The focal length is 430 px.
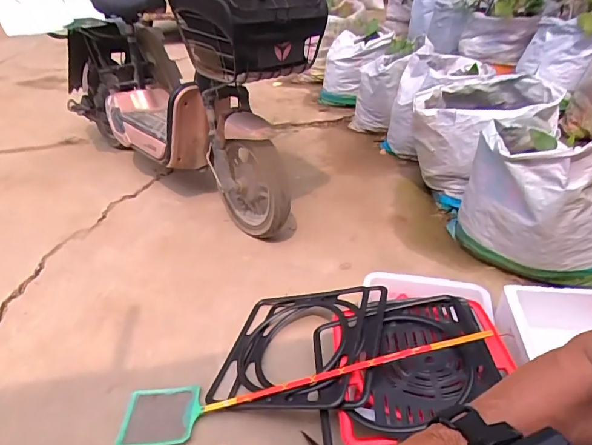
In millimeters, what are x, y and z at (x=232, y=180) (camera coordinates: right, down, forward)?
(-218, -145, 1467)

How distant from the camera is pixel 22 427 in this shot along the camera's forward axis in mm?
913

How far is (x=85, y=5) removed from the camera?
188.6 centimetres

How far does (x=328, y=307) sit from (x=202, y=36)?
85.8cm

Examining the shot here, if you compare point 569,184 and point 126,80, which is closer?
point 569,184

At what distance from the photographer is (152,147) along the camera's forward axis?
1.668 metres

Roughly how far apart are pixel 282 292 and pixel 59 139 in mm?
1987

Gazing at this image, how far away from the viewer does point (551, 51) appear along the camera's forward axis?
81.46 inches

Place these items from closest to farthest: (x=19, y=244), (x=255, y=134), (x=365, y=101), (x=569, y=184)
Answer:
1. (x=569, y=184)
2. (x=255, y=134)
3. (x=19, y=244)
4. (x=365, y=101)

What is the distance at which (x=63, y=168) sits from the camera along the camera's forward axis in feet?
6.232

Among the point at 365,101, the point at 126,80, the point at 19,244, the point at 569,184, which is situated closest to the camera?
the point at 569,184

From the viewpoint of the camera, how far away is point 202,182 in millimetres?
1938

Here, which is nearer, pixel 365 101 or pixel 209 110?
pixel 209 110

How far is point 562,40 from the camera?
2034mm

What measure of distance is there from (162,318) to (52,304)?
34.6 cm

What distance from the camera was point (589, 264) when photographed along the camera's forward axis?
1.156 m

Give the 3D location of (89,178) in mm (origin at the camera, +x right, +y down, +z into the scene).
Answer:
(-927, -197, 1907)

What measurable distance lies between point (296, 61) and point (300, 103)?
1.590 meters

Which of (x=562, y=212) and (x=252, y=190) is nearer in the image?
(x=562, y=212)

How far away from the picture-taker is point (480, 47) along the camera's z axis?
2.504 meters

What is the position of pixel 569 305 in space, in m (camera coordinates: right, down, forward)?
(0.645, 0.195, 1.002)

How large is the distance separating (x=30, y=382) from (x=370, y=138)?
1.835m

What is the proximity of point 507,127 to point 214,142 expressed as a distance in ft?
2.979
